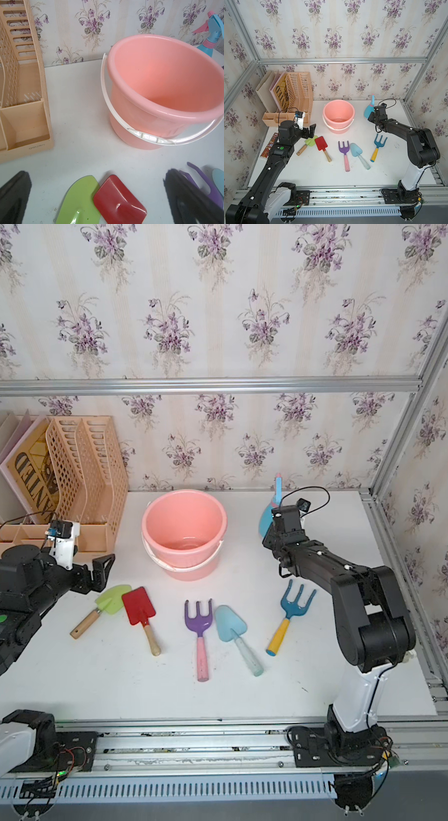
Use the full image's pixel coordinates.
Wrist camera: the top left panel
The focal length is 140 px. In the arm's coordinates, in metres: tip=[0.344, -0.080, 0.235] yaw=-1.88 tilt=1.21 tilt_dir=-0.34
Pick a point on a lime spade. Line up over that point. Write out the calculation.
Lime spade: at (80, 199)
Going straight down, the gripper lands at: (89, 212)
Gap right in the picture ≈ -0.017 m
Gap up in the picture ≈ 0.020 m
Picture right, in the arm's axes = (cos(yaw), sin(yaw)) = (cos(-1.88), sin(-1.88)) = (-0.304, -0.953)
Picture up, in the arm's axes = (-sin(yaw), cos(yaw)) = (0.953, -0.304)
Move = gap right × picture right + gap up × picture up = -0.017 × (-0.304, -0.953) + 0.020 × (0.953, -0.304) = (0.024, 0.010) m
New position = tip + move = (0.344, -0.080) + (0.024, 0.010) = (0.368, -0.070) m
Length of the move = √(0.024² + 0.010²) = 0.026 m
Lined up before the move (within 0.02 m)? 0.026 ≥ 0.02, so no
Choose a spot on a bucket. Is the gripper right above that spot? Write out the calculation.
Bucket: at (168, 76)
Going straight down, the gripper lands at: (89, 212)
Gap right in the picture ≈ 0.185 m
Gap up in the picture ≈ 0.247 m
Picture right, in the arm's axes = (cos(yaw), sin(yaw)) = (cos(-1.88), sin(-1.88)) = (-0.304, -0.953)
Picture up, in the arm's axes = (-sin(yaw), cos(yaw)) = (0.953, -0.304)
Move = gap right × picture right + gap up × picture up = 0.185 × (-0.304, -0.953) + 0.247 × (0.953, -0.304) = (0.179, -0.251) m
New position = tip + move = (0.344, -0.080) + (0.179, -0.251) = (0.523, -0.331) m
Length of the move = √(0.179² + (-0.251)²) = 0.308 m
Lined up (within 0.02 m)? 0.308 ≥ 0.02, so no
